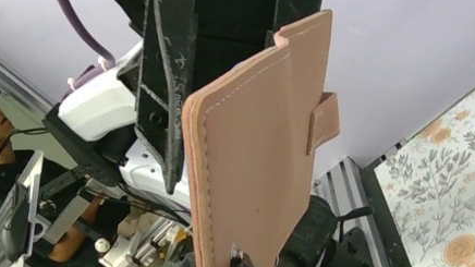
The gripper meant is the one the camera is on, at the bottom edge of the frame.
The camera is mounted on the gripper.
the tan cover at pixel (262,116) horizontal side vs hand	right
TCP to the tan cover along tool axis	21 mm
